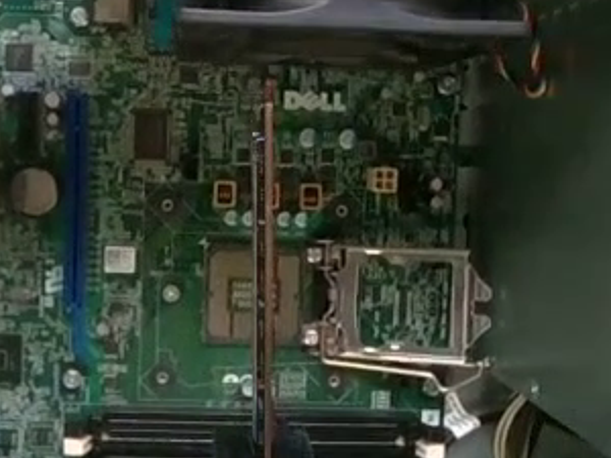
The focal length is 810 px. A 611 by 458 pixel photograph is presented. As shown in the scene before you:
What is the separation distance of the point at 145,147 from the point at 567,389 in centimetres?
18.5

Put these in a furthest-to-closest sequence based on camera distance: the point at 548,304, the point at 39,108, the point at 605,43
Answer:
1. the point at 39,108
2. the point at 548,304
3. the point at 605,43

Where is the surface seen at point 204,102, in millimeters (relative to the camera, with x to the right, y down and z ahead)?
(-43, -54, 339)

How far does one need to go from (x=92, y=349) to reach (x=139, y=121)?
100 mm

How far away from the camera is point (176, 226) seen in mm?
342

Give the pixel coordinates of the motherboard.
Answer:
[165, 218]

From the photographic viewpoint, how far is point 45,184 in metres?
0.326

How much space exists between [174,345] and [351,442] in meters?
0.088

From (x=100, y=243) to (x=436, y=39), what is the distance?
18.1 centimetres

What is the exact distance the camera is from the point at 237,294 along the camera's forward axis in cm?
34.7

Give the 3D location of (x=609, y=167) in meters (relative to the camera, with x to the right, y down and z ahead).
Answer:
(0.090, -0.019, 0.253)

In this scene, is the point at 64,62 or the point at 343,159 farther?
the point at 343,159

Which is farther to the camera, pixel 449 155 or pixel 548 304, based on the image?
pixel 449 155

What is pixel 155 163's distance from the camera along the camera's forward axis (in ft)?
1.110

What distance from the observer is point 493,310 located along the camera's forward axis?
340 millimetres

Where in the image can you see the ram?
(265, 259)

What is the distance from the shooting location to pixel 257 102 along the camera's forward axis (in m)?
0.340

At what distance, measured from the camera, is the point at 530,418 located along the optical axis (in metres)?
0.372

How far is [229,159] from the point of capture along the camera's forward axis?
343mm
